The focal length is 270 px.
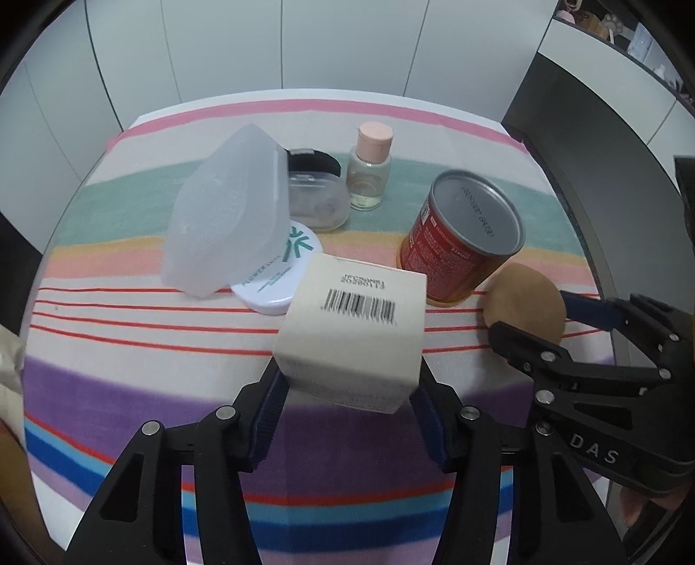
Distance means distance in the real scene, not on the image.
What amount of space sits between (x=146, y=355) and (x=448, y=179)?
0.643 ft

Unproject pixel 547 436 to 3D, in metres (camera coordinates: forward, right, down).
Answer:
(0.056, 0.063, 0.045)

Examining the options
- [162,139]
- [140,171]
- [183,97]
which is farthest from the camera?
[183,97]

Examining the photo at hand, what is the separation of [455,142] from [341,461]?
0.985 ft

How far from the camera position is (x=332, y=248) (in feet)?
0.54

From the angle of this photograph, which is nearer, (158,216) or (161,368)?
(161,368)

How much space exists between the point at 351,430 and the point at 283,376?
0.05 m

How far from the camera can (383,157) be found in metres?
0.14

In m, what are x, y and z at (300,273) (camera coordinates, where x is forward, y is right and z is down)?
(0.138, -0.024, -0.010)

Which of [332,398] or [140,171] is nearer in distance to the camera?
[332,398]

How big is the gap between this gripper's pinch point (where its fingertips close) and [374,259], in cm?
6.7

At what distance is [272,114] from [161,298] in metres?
0.21

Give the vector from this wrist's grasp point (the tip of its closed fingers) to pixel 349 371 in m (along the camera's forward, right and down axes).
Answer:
(-0.042, 0.002, -0.008)

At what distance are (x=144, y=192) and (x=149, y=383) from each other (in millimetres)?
163

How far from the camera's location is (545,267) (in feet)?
0.60

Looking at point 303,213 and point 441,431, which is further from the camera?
point 303,213

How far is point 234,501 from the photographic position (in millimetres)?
45

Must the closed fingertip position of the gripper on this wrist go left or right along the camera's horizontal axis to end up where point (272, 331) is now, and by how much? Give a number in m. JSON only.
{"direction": "left", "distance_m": 0.039}

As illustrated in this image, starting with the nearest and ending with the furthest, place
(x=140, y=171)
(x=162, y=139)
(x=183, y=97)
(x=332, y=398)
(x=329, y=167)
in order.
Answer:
(x=332, y=398), (x=329, y=167), (x=140, y=171), (x=162, y=139), (x=183, y=97)

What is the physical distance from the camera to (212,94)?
762 mm

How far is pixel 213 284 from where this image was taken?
133 millimetres

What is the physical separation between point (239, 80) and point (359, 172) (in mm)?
1035

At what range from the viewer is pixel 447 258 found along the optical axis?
119mm

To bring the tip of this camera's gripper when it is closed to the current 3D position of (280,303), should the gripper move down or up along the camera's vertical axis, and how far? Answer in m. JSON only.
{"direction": "up", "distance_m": 0.030}

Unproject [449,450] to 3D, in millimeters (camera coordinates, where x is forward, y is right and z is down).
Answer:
(63, 30, 46)

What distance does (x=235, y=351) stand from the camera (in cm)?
13.3

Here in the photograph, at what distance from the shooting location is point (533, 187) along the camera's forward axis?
0.23 m
